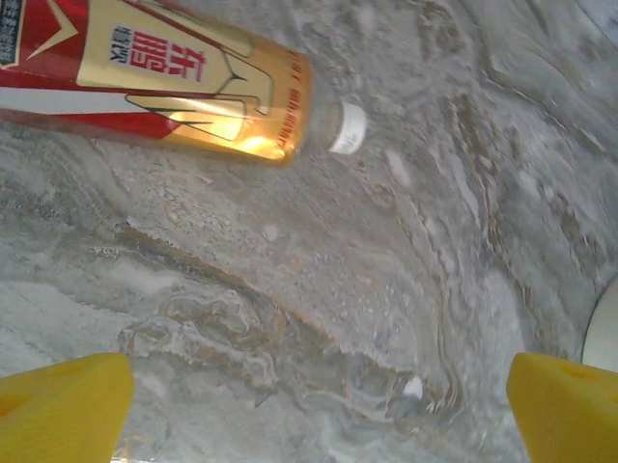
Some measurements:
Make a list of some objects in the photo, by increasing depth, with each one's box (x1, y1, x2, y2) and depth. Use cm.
red gold drink bottle: [0, 0, 367, 166], 15.2 cm
white round object: [329, 101, 368, 154], 21.9 cm

